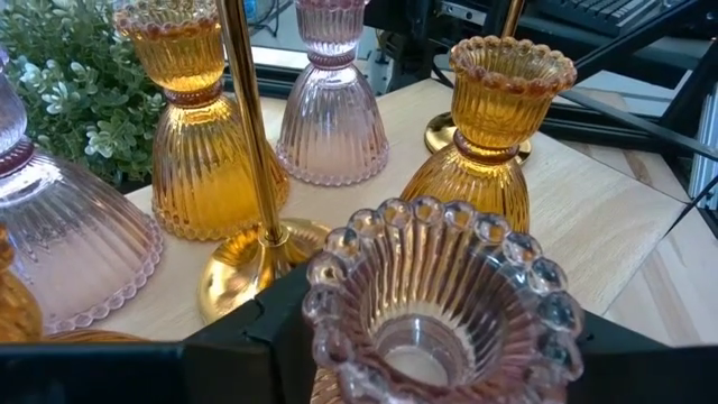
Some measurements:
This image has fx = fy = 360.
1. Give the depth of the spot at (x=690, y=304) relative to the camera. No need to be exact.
33 centimetres
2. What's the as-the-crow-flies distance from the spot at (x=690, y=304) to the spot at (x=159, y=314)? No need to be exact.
42 centimetres
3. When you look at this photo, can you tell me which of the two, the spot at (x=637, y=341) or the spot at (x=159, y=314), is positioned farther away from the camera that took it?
the spot at (x=159, y=314)
